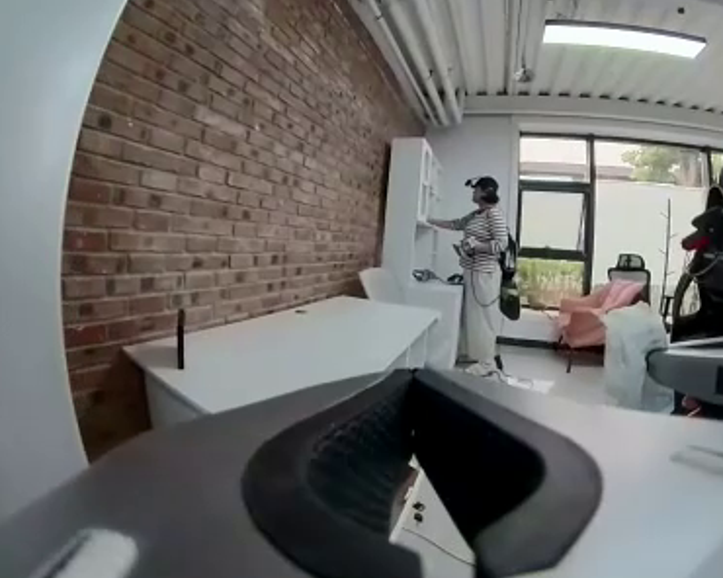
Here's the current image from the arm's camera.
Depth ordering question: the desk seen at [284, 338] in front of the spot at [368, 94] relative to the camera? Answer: yes
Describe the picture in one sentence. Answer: A person in a cap stands at a white shelf unit in a room with pale desks, large windows and exposed masonry, with a dark gripper in the foreground.
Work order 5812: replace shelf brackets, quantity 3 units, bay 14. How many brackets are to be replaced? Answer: 3 units
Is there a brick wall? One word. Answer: Yes
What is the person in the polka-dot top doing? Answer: The person's top is striped, not polka-dot, and they are reaching toward a white shelf unit.
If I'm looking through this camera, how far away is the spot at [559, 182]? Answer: 2.9 m
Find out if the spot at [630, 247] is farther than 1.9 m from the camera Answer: yes
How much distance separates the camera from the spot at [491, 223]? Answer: 2.1 m
